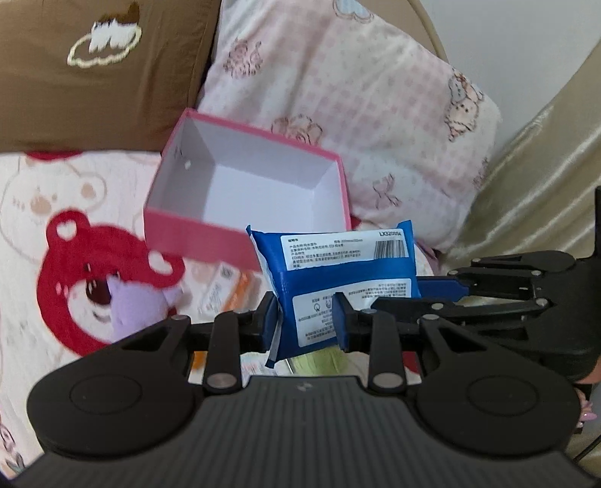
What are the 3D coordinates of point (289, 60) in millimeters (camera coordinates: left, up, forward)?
(18, 296, 390)

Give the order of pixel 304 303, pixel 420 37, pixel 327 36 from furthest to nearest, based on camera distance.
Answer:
pixel 420 37
pixel 327 36
pixel 304 303

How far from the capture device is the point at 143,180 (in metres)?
0.422

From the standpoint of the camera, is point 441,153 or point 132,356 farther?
point 441,153

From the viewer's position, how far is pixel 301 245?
140 millimetres

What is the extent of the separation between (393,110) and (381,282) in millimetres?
421

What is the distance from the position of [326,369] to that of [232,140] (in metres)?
0.387

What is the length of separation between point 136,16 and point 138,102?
0.161 m

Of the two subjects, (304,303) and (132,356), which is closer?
(132,356)

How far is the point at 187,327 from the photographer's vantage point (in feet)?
0.281

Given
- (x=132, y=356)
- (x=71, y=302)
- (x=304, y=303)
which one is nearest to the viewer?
(x=132, y=356)

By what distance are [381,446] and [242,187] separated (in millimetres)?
497

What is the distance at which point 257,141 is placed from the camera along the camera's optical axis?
18.08 inches

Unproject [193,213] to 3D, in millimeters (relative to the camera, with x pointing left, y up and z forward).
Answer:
(173, 48, 437)

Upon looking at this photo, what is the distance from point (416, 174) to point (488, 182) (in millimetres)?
446

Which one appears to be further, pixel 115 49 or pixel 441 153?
pixel 441 153

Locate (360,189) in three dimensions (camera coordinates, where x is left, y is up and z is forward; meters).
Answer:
(-0.117, 0.106, 0.537)

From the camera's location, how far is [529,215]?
0.652 metres

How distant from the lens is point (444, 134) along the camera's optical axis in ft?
1.598

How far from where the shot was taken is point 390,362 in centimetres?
6.7

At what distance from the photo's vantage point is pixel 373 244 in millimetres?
153

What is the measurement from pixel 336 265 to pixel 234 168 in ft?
1.391

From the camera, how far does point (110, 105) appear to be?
35.3 cm
